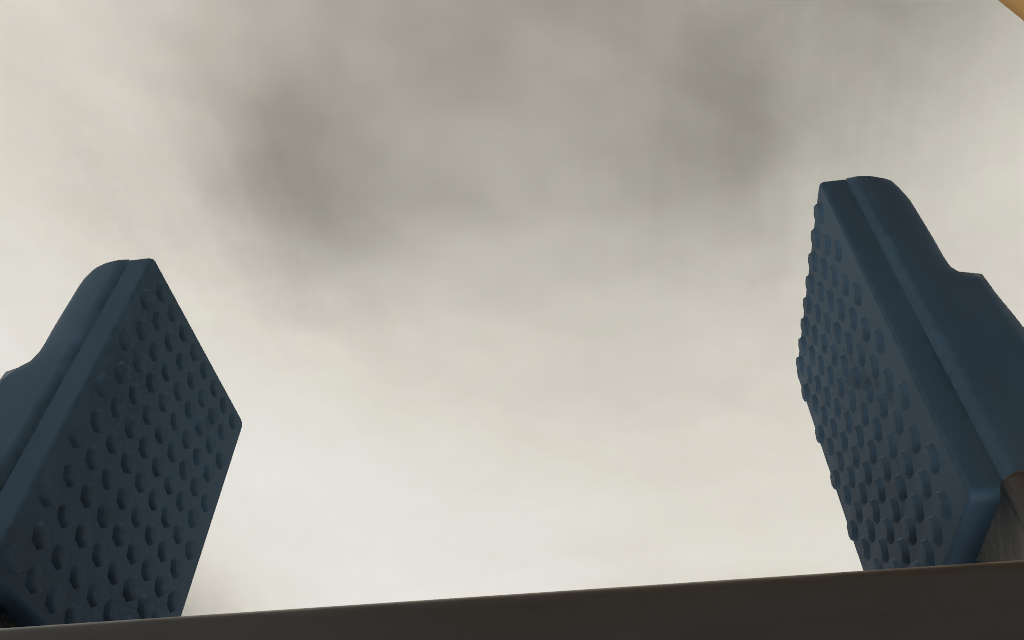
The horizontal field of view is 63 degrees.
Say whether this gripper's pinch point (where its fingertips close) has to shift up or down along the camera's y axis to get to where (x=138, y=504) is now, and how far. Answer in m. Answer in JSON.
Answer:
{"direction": "down", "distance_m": 0.025}

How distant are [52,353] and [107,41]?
0.056 metres

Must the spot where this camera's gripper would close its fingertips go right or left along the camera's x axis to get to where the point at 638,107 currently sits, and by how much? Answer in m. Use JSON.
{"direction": "right", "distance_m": 0.024}

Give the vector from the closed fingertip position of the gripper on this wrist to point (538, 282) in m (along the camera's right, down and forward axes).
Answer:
(0.008, -0.007, 0.038)

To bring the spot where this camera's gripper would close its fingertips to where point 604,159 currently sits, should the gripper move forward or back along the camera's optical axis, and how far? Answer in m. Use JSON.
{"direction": "forward", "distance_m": 0.018}

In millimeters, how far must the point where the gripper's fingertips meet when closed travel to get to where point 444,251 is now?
37

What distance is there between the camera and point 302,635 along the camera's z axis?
0.067 meters

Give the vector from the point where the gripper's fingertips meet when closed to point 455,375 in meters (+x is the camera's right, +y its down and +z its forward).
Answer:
(-0.010, 0.013, 0.056)

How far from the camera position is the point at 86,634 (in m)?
0.070

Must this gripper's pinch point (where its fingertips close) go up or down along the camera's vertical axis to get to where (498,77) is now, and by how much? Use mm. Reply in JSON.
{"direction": "up", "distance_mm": 40}

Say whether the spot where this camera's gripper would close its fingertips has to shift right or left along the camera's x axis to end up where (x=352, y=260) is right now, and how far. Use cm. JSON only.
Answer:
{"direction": "left", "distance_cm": 2.9}

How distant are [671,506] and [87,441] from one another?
154mm

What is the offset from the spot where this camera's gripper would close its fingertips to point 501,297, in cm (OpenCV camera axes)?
(0.1, -0.4, 4.1)

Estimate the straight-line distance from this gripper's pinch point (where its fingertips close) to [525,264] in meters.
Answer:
0.037

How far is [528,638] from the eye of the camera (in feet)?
0.209

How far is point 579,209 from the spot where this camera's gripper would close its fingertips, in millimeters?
36

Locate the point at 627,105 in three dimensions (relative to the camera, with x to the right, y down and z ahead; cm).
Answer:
(2.0, -3.6, 14.3)

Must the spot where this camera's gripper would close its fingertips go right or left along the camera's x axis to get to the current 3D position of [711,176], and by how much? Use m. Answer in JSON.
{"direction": "right", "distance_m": 0.039}

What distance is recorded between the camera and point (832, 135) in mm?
146

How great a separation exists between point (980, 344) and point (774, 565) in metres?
0.170
